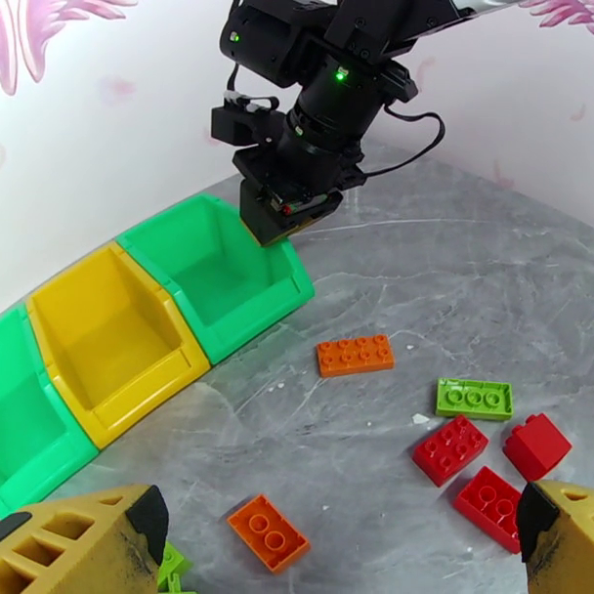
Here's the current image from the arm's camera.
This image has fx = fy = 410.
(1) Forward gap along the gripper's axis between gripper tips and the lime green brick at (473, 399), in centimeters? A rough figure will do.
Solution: 19 centimeters
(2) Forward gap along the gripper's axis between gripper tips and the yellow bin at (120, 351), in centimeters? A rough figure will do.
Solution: 25 centimeters
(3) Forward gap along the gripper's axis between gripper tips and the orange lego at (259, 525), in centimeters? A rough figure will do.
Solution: 9 centimeters
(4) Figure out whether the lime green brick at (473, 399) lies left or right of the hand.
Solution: right
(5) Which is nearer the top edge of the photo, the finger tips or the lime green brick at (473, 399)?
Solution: the lime green brick at (473, 399)
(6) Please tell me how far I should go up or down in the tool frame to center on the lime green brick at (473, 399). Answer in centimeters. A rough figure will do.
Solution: down 13 centimeters
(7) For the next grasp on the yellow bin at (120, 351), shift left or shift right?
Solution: left
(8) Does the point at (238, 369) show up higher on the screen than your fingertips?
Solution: yes
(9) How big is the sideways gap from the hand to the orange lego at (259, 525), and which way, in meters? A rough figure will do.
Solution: left 0.06 meters
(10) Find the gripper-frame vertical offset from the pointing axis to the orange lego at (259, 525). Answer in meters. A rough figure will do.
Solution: down 0.15 meters
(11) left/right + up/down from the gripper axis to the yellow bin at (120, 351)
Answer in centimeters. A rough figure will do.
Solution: left 23 centimeters and down 12 centimeters
